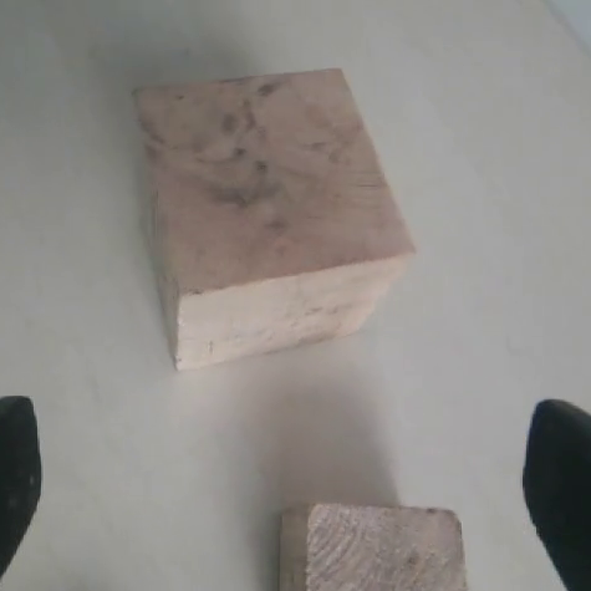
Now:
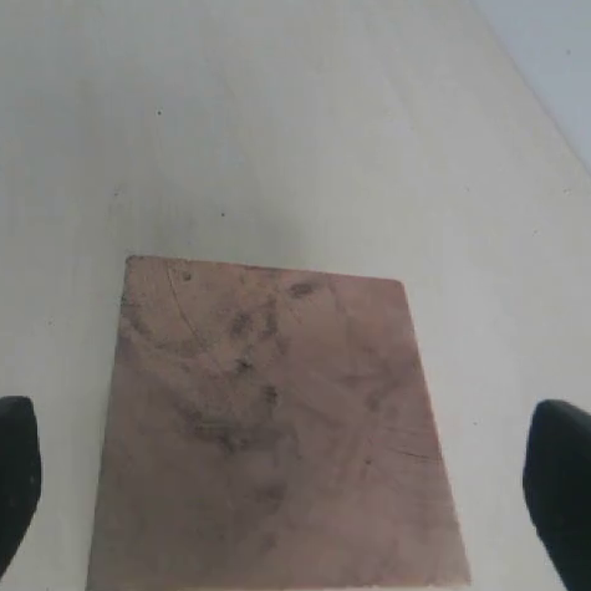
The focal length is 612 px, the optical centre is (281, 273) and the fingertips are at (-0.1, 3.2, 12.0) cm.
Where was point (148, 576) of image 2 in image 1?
[212, 281]
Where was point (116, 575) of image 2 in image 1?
[193, 283]
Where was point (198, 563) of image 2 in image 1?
[240, 269]
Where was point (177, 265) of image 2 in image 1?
[169, 90]
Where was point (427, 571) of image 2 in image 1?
[386, 250]
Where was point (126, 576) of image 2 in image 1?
[199, 283]
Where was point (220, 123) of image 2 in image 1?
out of view
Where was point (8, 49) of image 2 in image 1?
out of view
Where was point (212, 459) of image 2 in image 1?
[233, 211]
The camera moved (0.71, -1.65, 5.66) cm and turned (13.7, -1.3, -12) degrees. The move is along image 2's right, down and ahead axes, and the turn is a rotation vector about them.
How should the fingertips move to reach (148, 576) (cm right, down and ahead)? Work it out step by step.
In image 1: (212, 281)
Lens distortion: small
Corrected for the turn = (212, 281) rotated by (-13.7, 1.3, 12) degrees = (208, 416)
Parallax in y = 416 - 576 = -160 px
Pixels from centre = 416 - 273 = 143 px
Depth = (focal length × move down - pixels from centre × move ahead) / parallax = (612 × (-1.65) - 143 × 5.66) / (-160) = (-1009.8 - 809.38) / (-160) = -1819.18 / (-160) = 11.4 cm
Right of the camera = (x - centre x) × depth / focal length = (148 - 281) × 11.4 / 612 = -2.5 cm
Down from the camera = (y - centre y) × depth / focal length = (576 - 273) × 11.4 / 612 = 5.6 cm
Offset = (right, down, depth) - fingertips = (-2.5, 5.6, 11.4) - (-0.1, 3.2, 12.0) = (-2.4, 2.4, -0.6) cm
Between the fingers? no
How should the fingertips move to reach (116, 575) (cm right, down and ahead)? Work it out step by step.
In image 1: (193, 283)
Lens distortion: small
Corrected for the turn = (193, 283) rotated by (-13.7, 1.3, 12) degrees = (189, 414)
Parallax in y = 414 - 575 = -161 px
Pixels from centre = 414 - 273 = 141 px
Depth = (focal length × move down - pixels from centre × move ahead) / parallax = (612 × (-1.65) - 141 × 5.66) / (-161) = (-1009.8 - 798.06) / (-161) = -1807.86 / (-161) = 11.2 cm
Right of the camera = (x - centre x) × depth / focal length = (116 - 281) × 11.2 / 612 = -3.0 cm
Down from the camera = (y - centre y) × depth / focal length = (575 - 273) × 11.2 / 612 = 5.5 cm
Offset = (right, down, depth) - fingertips = (-3.0, 5.5, 11.2) - (-0.1, 3.2, 12.0) = (-2.9, 2.3, -0.8) cm
Between the fingers? no
